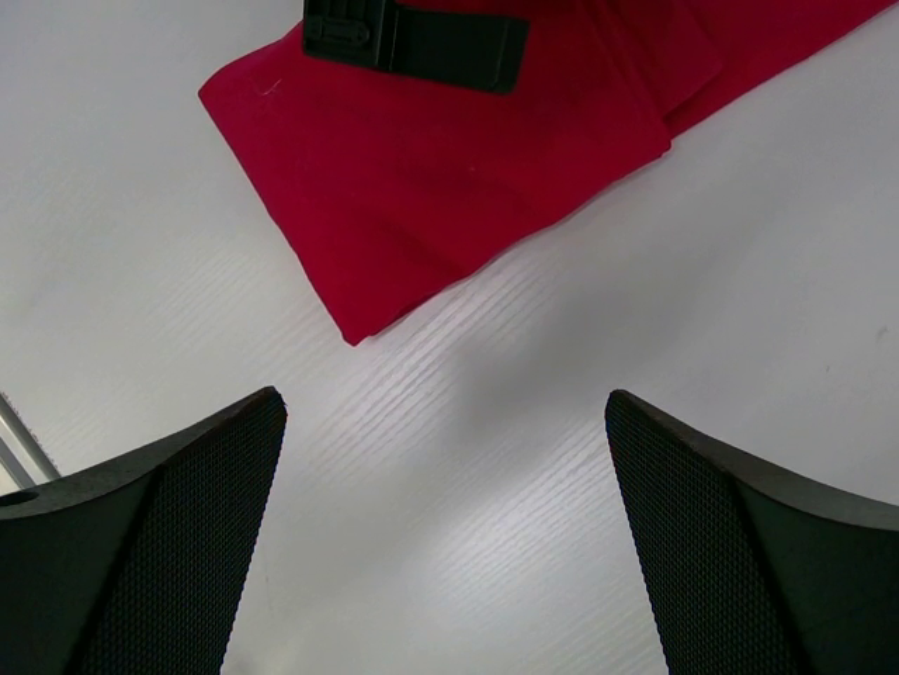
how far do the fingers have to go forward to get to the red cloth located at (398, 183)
15.0 cm
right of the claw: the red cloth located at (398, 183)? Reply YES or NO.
NO
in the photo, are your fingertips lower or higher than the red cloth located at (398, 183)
lower
